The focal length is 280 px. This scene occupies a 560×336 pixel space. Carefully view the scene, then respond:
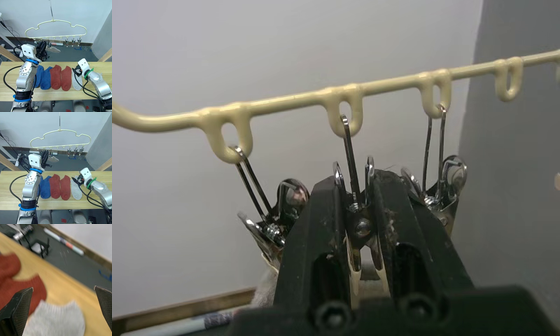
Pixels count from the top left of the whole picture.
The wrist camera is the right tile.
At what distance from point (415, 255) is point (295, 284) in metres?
0.029

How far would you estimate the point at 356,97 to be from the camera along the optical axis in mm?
122

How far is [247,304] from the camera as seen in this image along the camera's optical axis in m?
0.939

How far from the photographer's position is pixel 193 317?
902 mm

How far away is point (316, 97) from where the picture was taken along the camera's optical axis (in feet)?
0.393

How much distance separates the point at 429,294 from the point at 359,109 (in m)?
0.080

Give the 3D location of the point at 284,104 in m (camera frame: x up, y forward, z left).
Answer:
(0.024, 0.114, 0.024)

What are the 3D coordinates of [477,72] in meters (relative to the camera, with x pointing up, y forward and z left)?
(0.049, 0.152, -0.072)

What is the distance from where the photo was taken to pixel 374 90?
0.417 ft

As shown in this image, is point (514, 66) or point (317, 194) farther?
point (514, 66)

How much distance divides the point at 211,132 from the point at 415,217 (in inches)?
3.22

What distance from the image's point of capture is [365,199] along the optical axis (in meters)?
0.099

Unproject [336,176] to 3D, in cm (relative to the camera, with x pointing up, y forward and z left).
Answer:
(-0.4, 10.1, 0.2)

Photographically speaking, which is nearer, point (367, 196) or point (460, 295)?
point (460, 295)

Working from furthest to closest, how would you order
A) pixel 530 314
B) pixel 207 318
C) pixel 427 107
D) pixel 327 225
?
pixel 207 318
pixel 427 107
pixel 327 225
pixel 530 314

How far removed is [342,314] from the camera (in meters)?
0.055

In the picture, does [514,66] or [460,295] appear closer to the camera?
[460,295]

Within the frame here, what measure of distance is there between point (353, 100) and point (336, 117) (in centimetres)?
1.0

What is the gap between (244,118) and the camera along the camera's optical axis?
111 mm

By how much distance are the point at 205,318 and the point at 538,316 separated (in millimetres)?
1075

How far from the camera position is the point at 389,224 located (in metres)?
0.072

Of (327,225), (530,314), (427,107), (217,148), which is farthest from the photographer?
(427,107)

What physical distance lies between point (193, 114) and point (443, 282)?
101 mm
